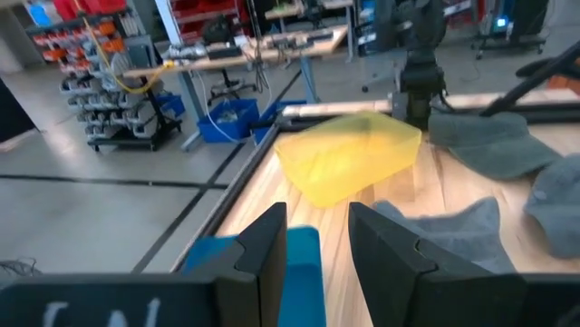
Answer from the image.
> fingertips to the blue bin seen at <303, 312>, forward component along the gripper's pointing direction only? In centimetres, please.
19.8
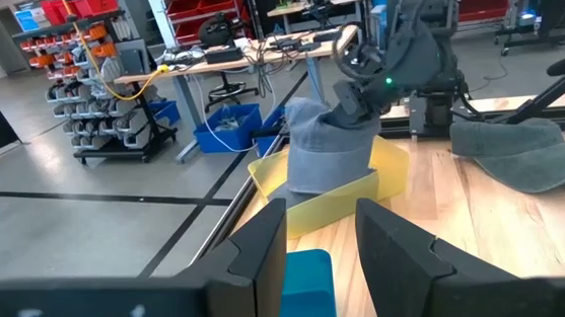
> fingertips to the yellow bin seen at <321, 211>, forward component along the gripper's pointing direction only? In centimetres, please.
37.3
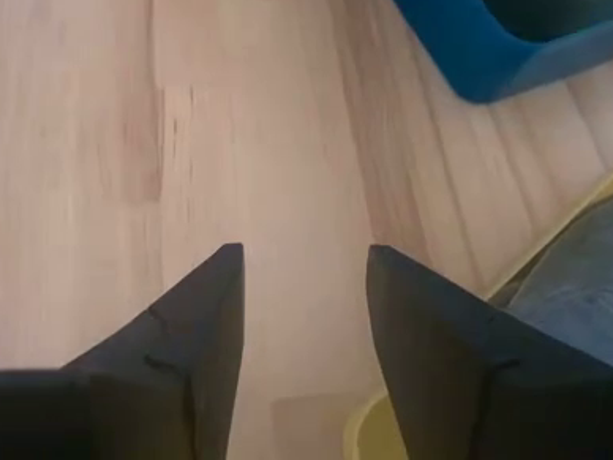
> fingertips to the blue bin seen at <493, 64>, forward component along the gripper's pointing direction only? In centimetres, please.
18.1
